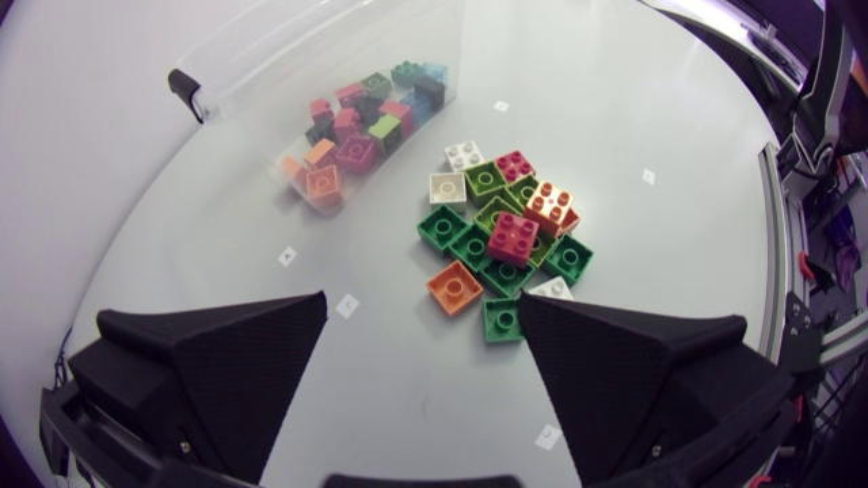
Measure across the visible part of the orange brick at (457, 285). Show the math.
Real size ≈ 3.4 cm
Edges: (436, 302), (472, 275)
Size in pixels = √((472 - 436)² + (302 - 275)²) = 45 px
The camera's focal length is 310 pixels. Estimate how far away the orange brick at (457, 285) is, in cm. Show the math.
Depth = focal length × real size / size in pixels = 310 × 3.4 / 45 = 23.4 cm
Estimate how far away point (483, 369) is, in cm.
21.3
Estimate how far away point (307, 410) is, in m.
0.21
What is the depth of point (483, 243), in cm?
25.0
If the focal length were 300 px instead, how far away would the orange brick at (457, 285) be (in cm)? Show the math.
Depth = focal length × real size / size in pixels = 300 × 3.4 / 45 = 22.7 cm
